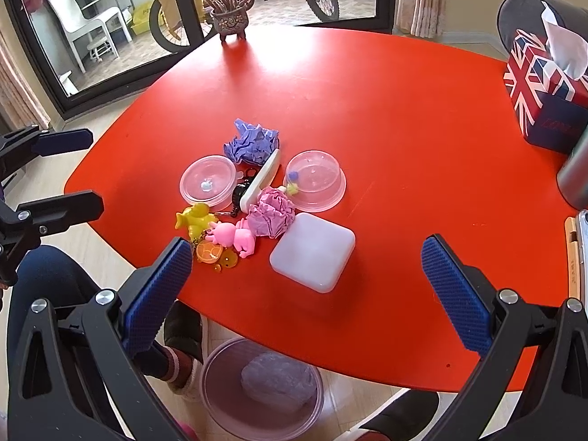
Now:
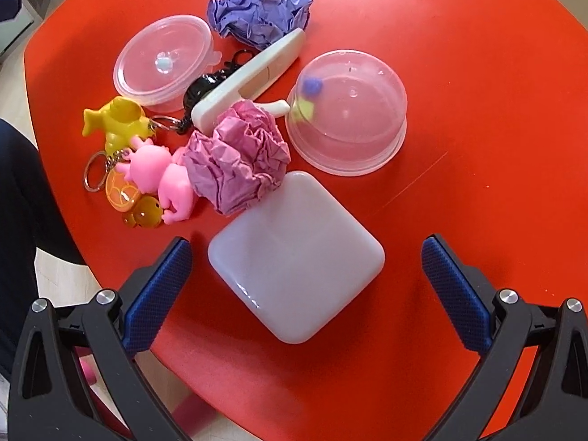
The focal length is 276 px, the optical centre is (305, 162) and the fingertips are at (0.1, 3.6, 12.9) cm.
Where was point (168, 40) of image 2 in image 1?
[206, 171]
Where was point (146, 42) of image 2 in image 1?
[193, 175]
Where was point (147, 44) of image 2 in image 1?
[195, 176]
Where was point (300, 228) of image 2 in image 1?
[310, 234]
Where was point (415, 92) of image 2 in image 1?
[346, 159]
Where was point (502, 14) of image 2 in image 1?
[395, 83]
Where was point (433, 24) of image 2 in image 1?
[351, 115]
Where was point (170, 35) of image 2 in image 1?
[206, 168]
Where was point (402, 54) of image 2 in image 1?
[335, 141]
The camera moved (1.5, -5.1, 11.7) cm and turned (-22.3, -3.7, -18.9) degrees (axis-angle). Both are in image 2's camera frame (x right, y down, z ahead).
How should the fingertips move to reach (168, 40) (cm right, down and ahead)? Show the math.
In image 1: (206, 171)
Lens distortion: too large to triangulate
Depth by eye ~ 14.0 cm
Right of the camera ~ -8.3 cm
Down from the camera ~ -7.3 cm
From the fingertips = (right, down, depth) - fingertips = (-8.3, -7.3, 14.0) - (0.1, 3.6, 12.9) = (-8.4, -10.9, 1.1) cm
Would closing now pinch that exact spot? no
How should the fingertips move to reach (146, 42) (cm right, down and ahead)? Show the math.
In image 1: (193, 175)
Lens distortion: too large to triangulate
Depth by eye ~ 13.5 cm
Right of the camera ~ -9.6 cm
Down from the camera ~ -7.2 cm
From the fingertips = (right, down, depth) - fingertips = (-9.6, -7.2, 13.5) - (0.1, 3.6, 12.9) = (-9.7, -10.8, 0.6) cm
Would closing now pinch that exact spot? no
